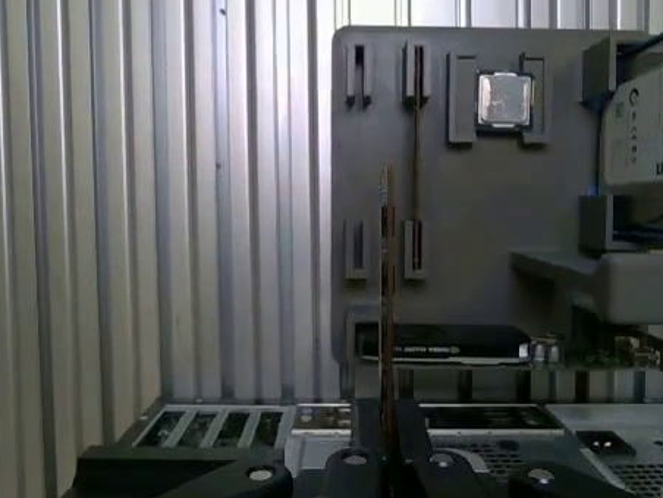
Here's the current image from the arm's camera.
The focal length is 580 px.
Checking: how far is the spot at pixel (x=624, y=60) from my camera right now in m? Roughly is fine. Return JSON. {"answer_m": 0.33}
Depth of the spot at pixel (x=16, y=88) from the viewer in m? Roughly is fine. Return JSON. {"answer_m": 0.37}
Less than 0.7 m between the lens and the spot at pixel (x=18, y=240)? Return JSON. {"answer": true}
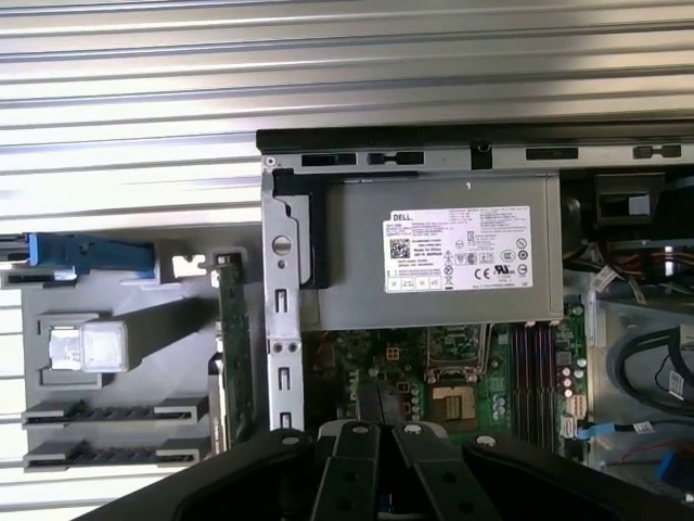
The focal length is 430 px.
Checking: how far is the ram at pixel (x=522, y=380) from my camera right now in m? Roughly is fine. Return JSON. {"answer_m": 0.36}
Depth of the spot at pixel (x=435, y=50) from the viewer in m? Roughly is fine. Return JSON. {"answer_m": 0.38}
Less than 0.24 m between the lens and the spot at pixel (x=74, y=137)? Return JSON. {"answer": false}
